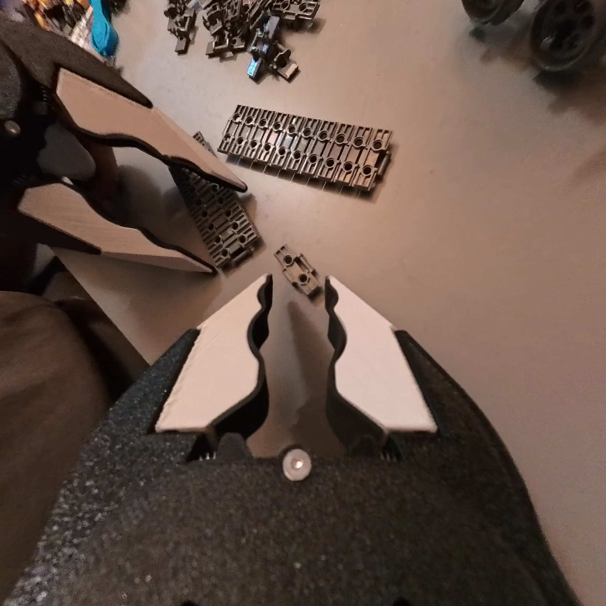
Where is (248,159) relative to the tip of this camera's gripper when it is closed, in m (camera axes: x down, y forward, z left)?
(-0.089, 0.030, 0.039)

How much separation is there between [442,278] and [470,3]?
0.151m

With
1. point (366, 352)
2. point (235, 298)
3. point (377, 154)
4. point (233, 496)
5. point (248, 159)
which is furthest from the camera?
point (248, 159)

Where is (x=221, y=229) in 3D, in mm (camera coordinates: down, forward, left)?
(-52, 181, 58)

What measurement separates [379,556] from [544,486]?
133 millimetres

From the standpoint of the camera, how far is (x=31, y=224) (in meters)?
0.138

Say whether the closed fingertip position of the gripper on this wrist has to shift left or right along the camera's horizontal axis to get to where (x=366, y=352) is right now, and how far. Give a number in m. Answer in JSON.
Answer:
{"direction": "right", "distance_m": 0.021}

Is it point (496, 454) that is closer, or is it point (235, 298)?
point (496, 454)

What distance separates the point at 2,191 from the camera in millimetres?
132

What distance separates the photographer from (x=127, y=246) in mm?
155

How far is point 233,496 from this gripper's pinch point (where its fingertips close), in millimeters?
117

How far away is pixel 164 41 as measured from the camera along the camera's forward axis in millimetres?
232

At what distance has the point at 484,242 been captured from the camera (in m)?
0.136

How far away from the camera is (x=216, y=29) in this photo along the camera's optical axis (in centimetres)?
20.1

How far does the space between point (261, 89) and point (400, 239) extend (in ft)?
0.522

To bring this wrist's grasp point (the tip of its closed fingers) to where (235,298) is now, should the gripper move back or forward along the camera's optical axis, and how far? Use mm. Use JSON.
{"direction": "back", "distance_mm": 41}

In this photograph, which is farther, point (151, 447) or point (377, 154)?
point (377, 154)

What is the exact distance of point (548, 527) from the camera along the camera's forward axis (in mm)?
115

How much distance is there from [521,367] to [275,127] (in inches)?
8.12

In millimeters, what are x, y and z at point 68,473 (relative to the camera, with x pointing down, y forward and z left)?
(107, 160, 148)

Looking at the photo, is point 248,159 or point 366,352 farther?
point 248,159

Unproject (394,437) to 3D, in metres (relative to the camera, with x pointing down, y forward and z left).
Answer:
(0.033, 0.062, -0.022)

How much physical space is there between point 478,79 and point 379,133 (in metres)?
0.060

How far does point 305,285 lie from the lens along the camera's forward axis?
0.158 m

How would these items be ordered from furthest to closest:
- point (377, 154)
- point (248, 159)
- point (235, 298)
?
1. point (248, 159)
2. point (377, 154)
3. point (235, 298)

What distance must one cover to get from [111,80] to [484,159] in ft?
0.675

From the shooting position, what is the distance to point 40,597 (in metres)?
0.040
